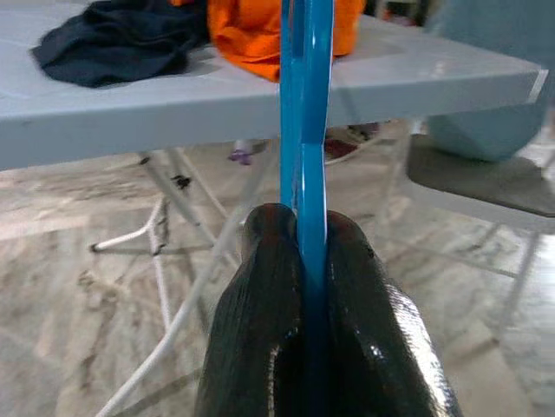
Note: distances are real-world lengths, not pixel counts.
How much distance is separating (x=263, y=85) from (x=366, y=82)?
103 millimetres

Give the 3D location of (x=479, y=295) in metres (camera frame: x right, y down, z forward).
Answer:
(0.629, 0.275, 1.105)

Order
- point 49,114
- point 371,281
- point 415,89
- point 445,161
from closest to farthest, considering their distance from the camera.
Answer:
point 371,281
point 49,114
point 415,89
point 445,161

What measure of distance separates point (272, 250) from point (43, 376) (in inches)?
39.47

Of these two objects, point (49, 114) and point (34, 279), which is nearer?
point (49, 114)

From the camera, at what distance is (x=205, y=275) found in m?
0.73

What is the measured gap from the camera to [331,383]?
0.06m

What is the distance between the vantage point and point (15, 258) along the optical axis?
3.490ft

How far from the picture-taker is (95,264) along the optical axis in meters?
1.06

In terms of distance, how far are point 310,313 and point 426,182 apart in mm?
851

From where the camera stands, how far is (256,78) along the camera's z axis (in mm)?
332

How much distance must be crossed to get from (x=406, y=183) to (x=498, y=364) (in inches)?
21.61

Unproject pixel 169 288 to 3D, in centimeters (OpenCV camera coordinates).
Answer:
(-31.7, 23.0, 101.1)

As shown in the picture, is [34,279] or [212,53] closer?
[212,53]

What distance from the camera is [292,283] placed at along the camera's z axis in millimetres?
63

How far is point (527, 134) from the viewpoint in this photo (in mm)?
899

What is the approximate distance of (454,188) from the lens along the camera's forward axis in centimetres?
82.8

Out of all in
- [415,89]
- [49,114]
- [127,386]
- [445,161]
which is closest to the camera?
[49,114]

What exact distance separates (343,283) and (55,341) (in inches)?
41.02

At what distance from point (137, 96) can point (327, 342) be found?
0.27 meters

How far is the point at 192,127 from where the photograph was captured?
286 mm

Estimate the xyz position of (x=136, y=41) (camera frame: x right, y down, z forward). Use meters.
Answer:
(-0.125, -0.146, 0.307)
